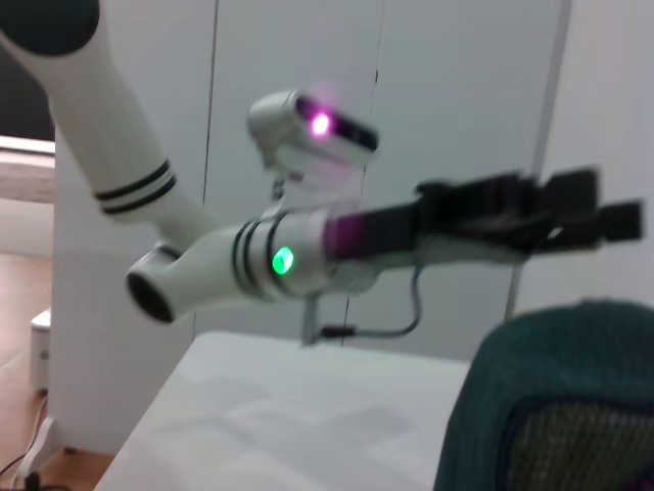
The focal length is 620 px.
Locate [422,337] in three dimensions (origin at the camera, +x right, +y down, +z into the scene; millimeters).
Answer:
(217, 219, 1516)

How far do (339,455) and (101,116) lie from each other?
0.299 meters

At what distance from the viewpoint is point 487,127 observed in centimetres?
137.2

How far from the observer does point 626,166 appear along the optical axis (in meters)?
0.979

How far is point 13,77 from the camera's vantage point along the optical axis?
4.472 meters

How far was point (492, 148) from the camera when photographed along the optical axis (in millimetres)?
1383

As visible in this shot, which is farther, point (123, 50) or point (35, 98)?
point (35, 98)

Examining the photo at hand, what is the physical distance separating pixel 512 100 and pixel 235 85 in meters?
0.614

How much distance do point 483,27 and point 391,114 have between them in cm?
26.0

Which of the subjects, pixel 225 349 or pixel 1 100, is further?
pixel 1 100

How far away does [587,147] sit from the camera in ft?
3.729

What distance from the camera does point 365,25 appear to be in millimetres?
1343

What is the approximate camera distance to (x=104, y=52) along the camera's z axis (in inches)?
15.69

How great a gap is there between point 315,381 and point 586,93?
856 millimetres

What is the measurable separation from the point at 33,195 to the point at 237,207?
3.563 metres

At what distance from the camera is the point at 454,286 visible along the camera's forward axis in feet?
4.842

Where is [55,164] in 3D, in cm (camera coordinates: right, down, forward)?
(-69.5, -20.9, 156.1)

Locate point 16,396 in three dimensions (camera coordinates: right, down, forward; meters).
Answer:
(-1.036, 0.486, 2.042)

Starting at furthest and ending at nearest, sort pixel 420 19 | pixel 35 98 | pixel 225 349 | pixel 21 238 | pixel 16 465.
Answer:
pixel 35 98 → pixel 21 238 → pixel 16 465 → pixel 420 19 → pixel 225 349

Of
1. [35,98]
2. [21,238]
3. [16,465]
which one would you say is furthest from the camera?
[35,98]

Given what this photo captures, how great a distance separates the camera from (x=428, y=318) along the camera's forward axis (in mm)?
1503

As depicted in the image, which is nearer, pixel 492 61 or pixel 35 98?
pixel 492 61

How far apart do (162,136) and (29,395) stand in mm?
1137
